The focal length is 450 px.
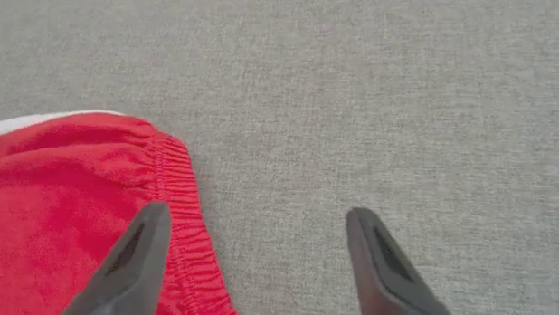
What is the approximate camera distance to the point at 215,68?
0.242 m

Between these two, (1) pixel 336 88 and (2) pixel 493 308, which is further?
(1) pixel 336 88

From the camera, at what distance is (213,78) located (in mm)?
238

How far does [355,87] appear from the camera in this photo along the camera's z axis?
21.9cm

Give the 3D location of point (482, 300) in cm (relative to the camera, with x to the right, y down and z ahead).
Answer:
(7.0, 5.0, 15.8)

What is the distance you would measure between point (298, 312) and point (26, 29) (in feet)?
0.877

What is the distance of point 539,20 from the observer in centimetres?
22.8

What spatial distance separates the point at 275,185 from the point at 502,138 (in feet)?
0.313

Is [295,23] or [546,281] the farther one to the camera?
[295,23]

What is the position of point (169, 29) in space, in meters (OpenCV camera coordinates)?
(-0.066, -0.077, 0.268)

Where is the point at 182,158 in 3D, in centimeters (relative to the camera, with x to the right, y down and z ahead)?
(-4.2, 0.1, 19.2)

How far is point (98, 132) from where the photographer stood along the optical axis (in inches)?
7.51

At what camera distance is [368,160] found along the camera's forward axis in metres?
0.195

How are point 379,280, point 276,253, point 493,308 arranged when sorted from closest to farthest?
point 379,280
point 493,308
point 276,253

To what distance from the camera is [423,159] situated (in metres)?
0.191

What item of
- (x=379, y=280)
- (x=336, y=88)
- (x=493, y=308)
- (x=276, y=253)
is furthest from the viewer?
(x=336, y=88)

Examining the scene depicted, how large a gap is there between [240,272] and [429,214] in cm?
7.7

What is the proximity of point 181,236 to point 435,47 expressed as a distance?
15.2cm

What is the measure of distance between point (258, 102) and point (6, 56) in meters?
0.182

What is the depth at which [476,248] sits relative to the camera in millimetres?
168

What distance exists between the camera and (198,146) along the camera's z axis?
0.701 ft

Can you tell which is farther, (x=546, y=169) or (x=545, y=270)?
(x=546, y=169)
